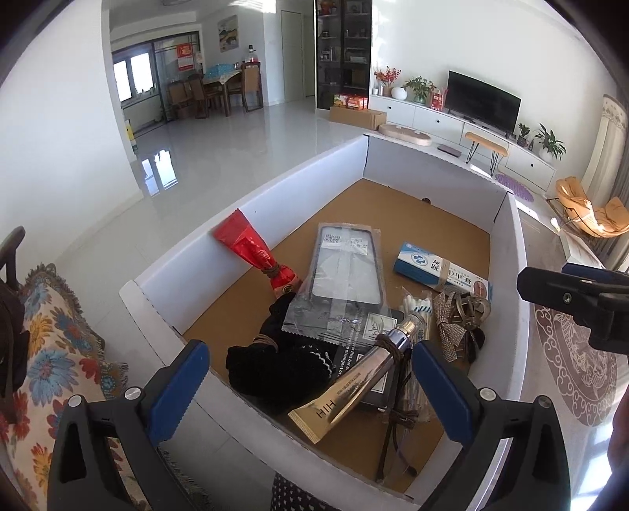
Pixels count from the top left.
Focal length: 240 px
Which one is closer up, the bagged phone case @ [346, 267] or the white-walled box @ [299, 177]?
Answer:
bagged phone case
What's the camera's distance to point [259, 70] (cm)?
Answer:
290.5
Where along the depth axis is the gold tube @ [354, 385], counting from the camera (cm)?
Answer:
13.5
